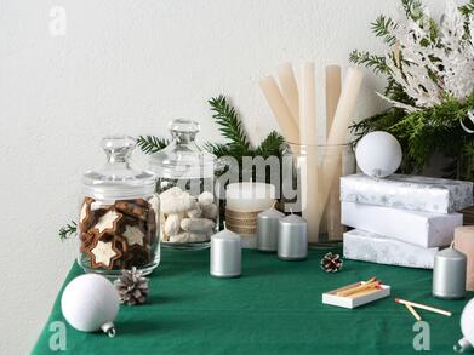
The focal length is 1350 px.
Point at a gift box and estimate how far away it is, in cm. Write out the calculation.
Position in the image: (407, 193)
Endpoints: (341, 188), (472, 196)
Span in the image = √((472 − 341)² + (196 − 188)²) = 131 px
Actual span ≈ 17.0 cm
Depth = focal length × actual span ÷ span in the image = 1350 × 17.0 ÷ 131 = 175.2 cm
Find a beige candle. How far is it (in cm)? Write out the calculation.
Position in the image: (309, 150)
Endpoints: (306, 62), (312, 241)
Span in the image = √((312 − 306)² + (241 − 62)²) = 179 px
Actual span ≈ 25.0 cm
Depth = focal length × actual span ÷ span in the image = 1350 × 25.0 ÷ 179 = 188.5 cm
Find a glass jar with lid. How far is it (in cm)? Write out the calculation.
Position in the image: (119, 215)
Endpoints: (119, 136), (119, 274)
Span in the image = 274 − 136 = 138 px
Actual span ≈ 17.4 cm
Depth = focal length × actual span ÷ span in the image = 1350 × 17.4 ÷ 138 = 170.2 cm
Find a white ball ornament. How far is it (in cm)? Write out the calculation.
Position in the image: (91, 304)
Endpoints: (74, 279), (113, 336)
Span in the image = √((113 − 74)² + (336 − 279)²) = 69 px
Actual span ≈ 7.8 cm
Depth = focal length × actual span ÷ span in the image = 1350 × 7.8 ÷ 69 = 152.6 cm
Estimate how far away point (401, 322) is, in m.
1.569
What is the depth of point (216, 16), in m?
1.973
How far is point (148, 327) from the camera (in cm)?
154.8
